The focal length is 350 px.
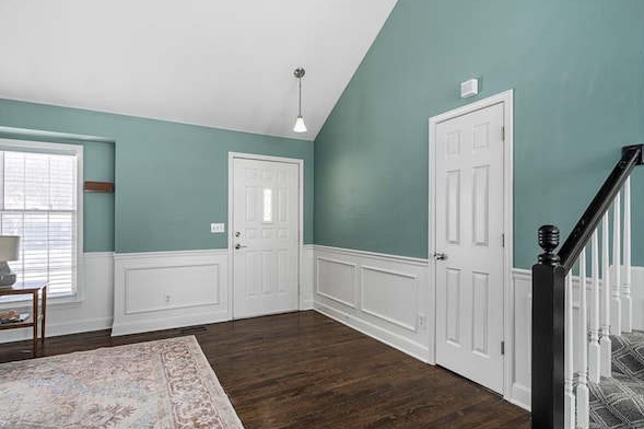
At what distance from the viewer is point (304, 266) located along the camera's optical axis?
5068 mm

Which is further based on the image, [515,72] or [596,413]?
[515,72]

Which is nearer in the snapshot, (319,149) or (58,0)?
(58,0)

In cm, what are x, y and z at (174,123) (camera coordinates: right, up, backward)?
(-181, 112, -429)

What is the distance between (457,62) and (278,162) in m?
2.72

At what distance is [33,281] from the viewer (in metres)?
3.71

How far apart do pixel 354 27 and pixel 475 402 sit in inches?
142

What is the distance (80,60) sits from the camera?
3355 millimetres

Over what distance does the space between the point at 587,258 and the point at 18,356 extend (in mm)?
4788

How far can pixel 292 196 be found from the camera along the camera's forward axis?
198 inches

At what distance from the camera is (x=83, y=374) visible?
285 cm

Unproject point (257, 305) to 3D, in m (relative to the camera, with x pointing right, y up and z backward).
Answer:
(-0.88, -1.25, -4.72)

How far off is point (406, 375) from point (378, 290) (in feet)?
3.46

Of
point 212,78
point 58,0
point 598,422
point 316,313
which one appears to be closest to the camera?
point 598,422

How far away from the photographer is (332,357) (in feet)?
10.7

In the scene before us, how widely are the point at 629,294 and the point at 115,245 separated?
4.55 meters

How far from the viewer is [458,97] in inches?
114

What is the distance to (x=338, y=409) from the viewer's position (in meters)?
2.36

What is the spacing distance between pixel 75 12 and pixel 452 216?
3.62 meters

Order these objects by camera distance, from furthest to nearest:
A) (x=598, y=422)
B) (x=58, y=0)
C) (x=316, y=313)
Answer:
(x=316, y=313)
(x=58, y=0)
(x=598, y=422)

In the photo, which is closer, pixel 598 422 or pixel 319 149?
pixel 598 422

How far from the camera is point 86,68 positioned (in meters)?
3.44

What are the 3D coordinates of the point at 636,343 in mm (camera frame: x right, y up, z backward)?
(1460, -596, -1595)
